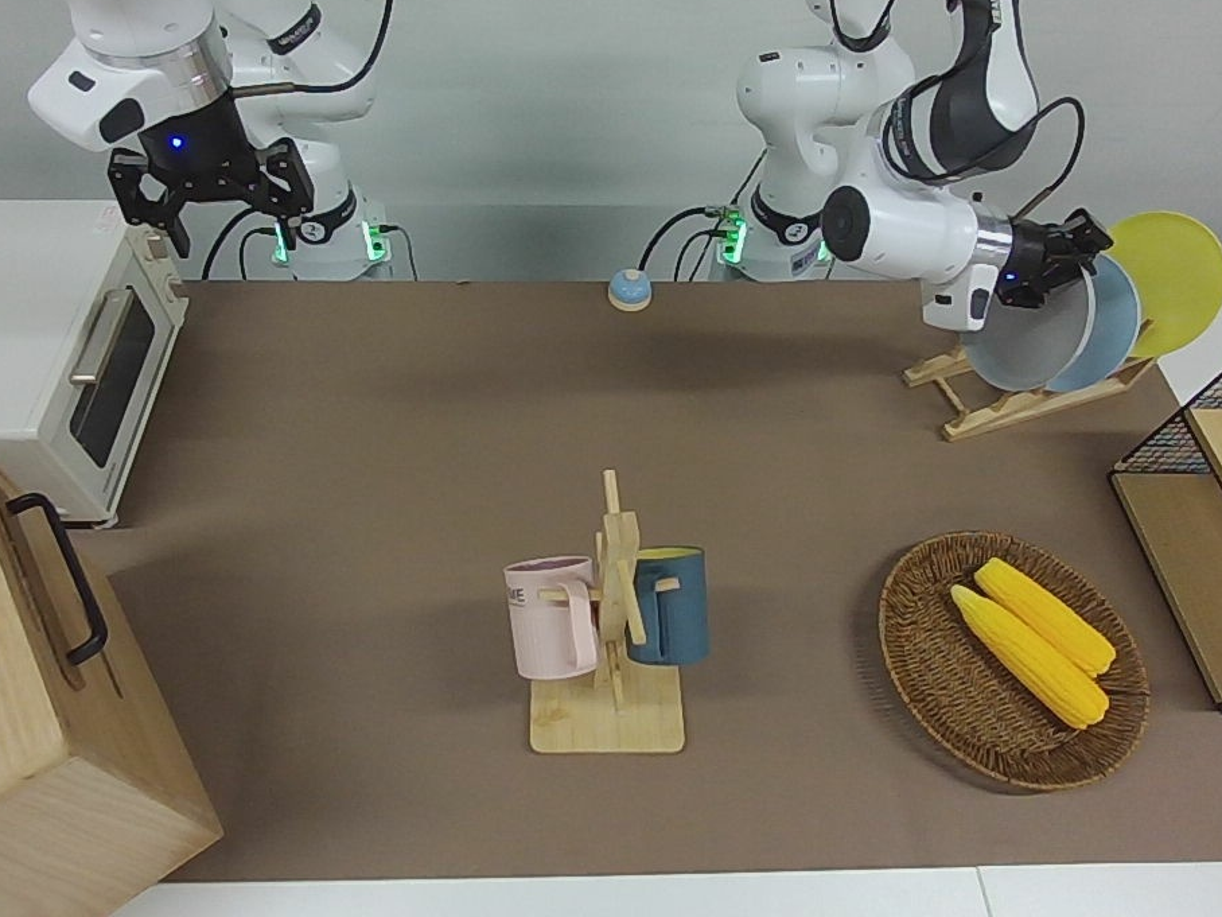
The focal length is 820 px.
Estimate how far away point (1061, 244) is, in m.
0.873
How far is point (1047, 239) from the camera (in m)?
0.862
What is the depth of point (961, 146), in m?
0.725
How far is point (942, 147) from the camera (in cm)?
74.0
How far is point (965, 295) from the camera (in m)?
0.842
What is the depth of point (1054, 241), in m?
0.865
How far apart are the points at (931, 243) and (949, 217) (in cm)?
3.6
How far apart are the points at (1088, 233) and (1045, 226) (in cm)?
4.4
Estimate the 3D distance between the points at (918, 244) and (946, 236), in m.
0.035
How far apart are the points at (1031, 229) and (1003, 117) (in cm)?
19.0
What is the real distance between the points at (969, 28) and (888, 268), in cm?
21.6
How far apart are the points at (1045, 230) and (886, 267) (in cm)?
20.1
